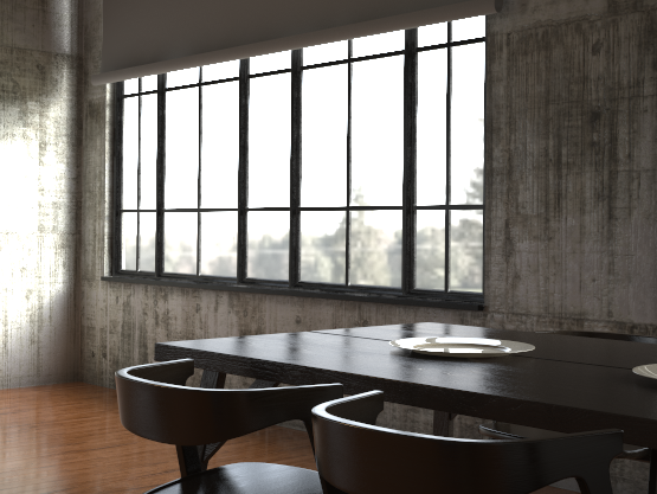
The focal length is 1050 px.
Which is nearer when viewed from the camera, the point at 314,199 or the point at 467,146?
the point at 467,146

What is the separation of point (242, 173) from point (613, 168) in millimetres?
3264

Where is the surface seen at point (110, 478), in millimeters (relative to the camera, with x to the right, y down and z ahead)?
(-1255, 1329, 6022)

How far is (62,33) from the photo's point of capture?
9547 millimetres

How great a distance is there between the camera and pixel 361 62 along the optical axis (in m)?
7.27

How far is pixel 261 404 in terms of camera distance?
296 cm

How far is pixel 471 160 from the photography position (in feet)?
21.6

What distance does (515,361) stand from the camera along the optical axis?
11.8ft

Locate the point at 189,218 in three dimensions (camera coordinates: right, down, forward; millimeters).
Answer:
(-1155, -237, 8693)

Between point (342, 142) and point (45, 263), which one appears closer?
point (342, 142)

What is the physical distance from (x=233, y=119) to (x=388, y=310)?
7.42 ft

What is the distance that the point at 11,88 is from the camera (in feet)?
30.2

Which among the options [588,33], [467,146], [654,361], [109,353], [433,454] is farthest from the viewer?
[109,353]

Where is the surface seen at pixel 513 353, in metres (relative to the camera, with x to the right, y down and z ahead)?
(0.67, 0.38, 3.85)

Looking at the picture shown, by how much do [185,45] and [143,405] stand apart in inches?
230

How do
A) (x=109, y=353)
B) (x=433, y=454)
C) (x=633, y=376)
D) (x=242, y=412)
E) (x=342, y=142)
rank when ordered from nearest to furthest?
1. (x=433, y=454)
2. (x=242, y=412)
3. (x=633, y=376)
4. (x=342, y=142)
5. (x=109, y=353)

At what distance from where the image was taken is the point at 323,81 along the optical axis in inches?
297

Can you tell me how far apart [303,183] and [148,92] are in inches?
85.7

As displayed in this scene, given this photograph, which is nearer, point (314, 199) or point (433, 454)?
point (433, 454)

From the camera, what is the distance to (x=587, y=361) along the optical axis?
11.9 feet

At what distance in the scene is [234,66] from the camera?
8267 millimetres

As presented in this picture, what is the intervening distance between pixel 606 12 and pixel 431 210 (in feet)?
5.58

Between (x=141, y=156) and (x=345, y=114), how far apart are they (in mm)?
2544
